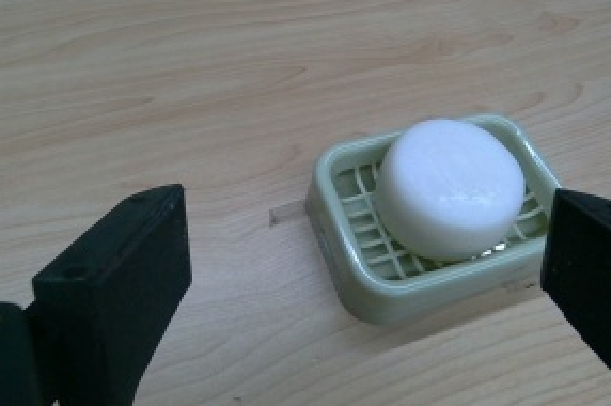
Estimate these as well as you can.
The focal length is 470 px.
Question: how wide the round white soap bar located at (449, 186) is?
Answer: 6.3 cm

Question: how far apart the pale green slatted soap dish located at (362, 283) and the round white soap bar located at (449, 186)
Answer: 5.6 cm

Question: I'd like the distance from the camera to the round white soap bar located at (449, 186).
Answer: 20.2 cm

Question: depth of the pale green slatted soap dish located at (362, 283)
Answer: 19.9 cm

